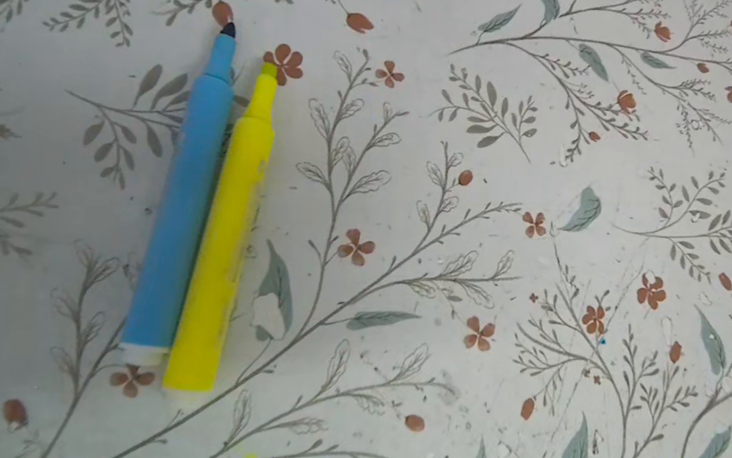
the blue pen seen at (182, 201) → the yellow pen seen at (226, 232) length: 18mm
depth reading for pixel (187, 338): 194mm
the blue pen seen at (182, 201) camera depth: 201mm
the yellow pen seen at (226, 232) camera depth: 201mm
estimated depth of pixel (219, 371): 206mm
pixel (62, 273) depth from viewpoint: 206mm
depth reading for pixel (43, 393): 199mm
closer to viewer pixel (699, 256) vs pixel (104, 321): pixel (104, 321)
